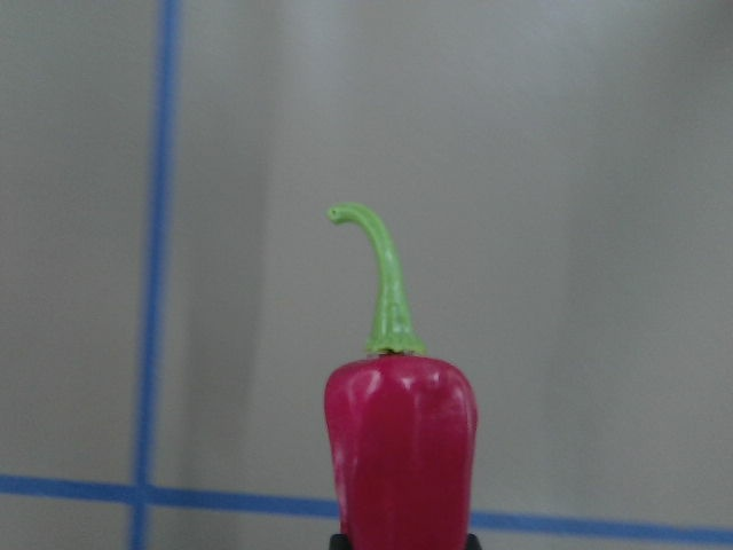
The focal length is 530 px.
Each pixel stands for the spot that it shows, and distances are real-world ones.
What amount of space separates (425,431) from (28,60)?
287 mm

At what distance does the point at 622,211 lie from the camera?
1.008ft

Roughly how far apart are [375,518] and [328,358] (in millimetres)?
166

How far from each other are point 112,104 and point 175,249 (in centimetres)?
8.3

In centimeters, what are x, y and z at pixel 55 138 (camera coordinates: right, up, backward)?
(-16.4, 7.3, -28.0)

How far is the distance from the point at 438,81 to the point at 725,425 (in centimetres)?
26.3

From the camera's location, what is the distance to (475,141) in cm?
29.9

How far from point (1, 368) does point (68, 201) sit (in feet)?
0.311

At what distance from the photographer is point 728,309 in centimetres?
31.4

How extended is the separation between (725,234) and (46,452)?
401 mm

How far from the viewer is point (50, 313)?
280 millimetres

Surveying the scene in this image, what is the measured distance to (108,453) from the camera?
28.3 cm

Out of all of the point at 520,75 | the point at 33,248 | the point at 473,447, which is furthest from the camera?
the point at 520,75

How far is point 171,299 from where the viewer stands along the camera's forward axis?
0.285m

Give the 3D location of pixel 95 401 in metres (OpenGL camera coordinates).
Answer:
(-0.144, -0.066, -0.283)

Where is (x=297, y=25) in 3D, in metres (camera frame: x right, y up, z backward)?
(-0.038, 0.137, -0.290)

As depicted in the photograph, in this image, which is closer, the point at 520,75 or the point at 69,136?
the point at 69,136

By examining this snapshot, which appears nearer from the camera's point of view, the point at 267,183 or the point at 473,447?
the point at 473,447

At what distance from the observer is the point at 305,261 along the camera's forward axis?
0.292 meters

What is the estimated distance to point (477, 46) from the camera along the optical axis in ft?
0.981

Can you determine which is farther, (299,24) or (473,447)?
(299,24)

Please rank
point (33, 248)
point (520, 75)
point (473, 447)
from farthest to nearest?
point (520, 75) → point (33, 248) → point (473, 447)

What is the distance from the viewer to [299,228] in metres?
0.291
